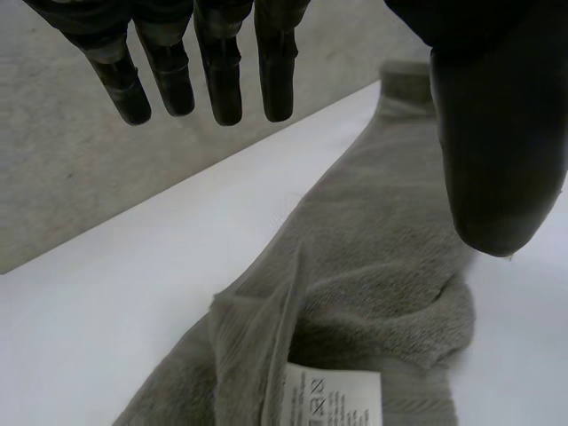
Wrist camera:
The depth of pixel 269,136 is 0.791m.
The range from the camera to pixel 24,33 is 0.529m.
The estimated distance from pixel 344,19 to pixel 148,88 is 0.496m.
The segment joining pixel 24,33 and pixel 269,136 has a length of 0.459m.
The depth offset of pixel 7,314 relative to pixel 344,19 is -0.391m.
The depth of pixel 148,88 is 0.637m.
